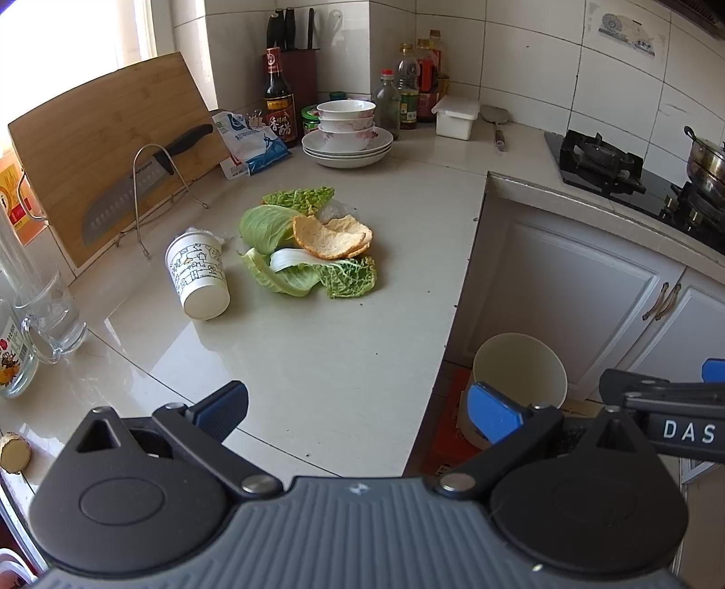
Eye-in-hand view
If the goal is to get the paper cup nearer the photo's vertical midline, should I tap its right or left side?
left
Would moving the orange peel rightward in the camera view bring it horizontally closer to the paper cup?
no
